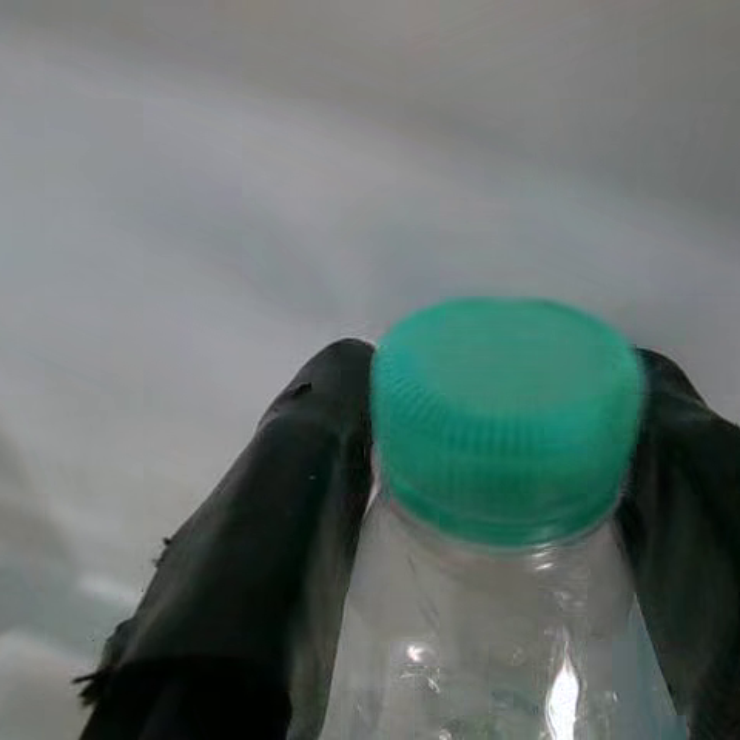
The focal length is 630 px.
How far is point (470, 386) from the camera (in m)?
0.07
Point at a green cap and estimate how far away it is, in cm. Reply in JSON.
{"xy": [506, 400], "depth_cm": 6.5}
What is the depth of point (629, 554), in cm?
8.1
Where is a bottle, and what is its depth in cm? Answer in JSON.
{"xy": [447, 643], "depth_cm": 8.4}
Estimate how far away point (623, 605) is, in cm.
8.1
